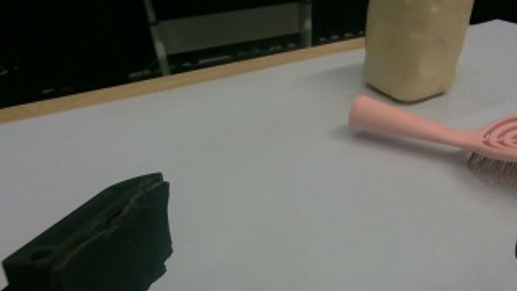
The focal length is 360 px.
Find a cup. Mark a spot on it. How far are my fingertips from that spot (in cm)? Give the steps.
Where the fingertips would meet: at (340, 198), depth ≈ 11.4 cm
Cup: at (418, 8), depth ≈ 32.0 cm
Forward = object depth - fingertip depth = 32.0 - 11.4 = 20.6 cm
Right of the fingertips ≈ 8.9 cm
Down from the fingertips ≈ -15.8 cm
Total distance = sqrt(forward^2 + right^2 + down^2) = sqrt(20.6^2 + 8.9^2 + (-15.8)^2) = 27.4 cm
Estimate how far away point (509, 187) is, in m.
0.270
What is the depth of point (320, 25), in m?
2.139
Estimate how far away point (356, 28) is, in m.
2.319
